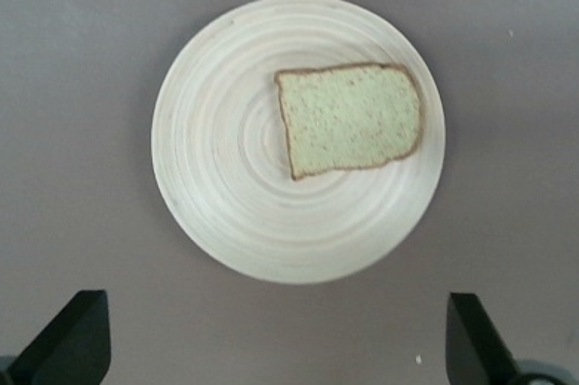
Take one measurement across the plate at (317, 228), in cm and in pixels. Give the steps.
True size: about 29.9 cm
Edge pixels: (151, 139), (443, 139)
Size in the image = 443 - 151 = 292 px
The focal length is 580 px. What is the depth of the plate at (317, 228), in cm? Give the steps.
Distance from the camera = focal length * true size / size in the image = 580 * 29.9 / 292 = 59.4 cm
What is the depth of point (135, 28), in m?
0.599
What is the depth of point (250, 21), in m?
0.572
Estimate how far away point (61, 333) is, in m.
0.125
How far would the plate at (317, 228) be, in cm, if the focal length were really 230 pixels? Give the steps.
Distance from the camera = focal length * true size / size in the image = 230 * 29.9 / 292 = 23.6 cm
